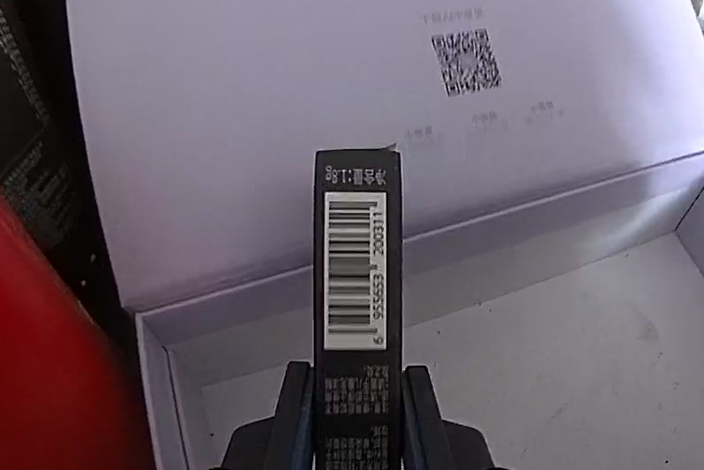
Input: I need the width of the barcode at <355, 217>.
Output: 0.5 inches.
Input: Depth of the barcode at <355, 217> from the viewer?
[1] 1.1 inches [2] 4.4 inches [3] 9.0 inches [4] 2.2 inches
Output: [2] 4.4 inches
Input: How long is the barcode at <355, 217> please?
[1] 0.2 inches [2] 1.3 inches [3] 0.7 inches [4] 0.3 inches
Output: [2] 1.3 inches
